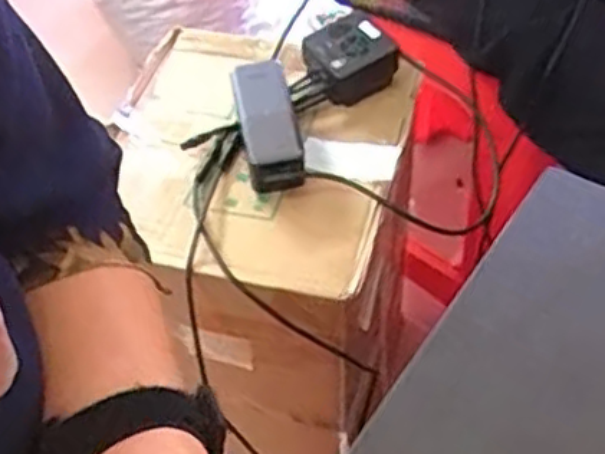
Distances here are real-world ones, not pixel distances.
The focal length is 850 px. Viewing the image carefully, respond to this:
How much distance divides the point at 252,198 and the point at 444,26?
0.999 ft

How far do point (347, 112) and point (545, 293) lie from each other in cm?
50.7

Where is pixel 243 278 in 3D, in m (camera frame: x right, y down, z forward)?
(-0.052, 0.045, 0.744)

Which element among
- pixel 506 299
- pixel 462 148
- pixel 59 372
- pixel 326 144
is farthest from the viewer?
pixel 462 148

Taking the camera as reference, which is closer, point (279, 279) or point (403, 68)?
point (279, 279)

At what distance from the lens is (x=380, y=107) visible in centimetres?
85.9

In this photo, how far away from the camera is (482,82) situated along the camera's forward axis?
92.4 centimetres

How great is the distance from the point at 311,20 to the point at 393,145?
89.6 cm

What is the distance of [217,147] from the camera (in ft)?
2.780

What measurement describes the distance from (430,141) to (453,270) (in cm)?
36.6

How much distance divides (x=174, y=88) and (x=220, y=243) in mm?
230

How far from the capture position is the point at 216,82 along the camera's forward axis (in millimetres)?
910

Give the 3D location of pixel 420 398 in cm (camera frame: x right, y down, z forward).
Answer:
(4.7, 6.9, 34.3)

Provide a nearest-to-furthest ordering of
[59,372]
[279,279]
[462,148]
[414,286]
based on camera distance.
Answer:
1. [59,372]
2. [279,279]
3. [414,286]
4. [462,148]

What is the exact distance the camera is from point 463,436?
33.1 centimetres

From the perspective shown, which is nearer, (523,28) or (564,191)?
(564,191)

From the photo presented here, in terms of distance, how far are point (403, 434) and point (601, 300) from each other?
0.372 ft

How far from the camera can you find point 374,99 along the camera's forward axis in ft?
2.817

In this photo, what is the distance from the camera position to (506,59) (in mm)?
897

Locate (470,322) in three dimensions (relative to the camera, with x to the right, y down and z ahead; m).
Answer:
(0.073, 0.042, 0.371)

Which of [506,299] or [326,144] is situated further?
[326,144]

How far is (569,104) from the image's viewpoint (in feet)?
2.842

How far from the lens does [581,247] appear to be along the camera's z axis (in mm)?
397
